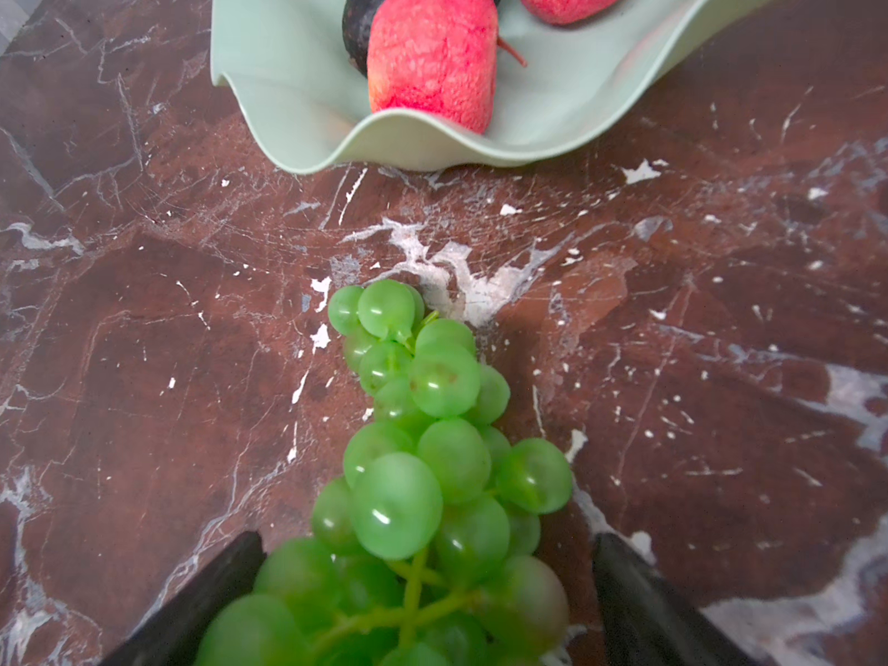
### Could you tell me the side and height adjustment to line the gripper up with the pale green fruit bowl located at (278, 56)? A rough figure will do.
left: 6 cm / up: 12 cm

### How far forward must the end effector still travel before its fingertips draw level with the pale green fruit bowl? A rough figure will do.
14 cm

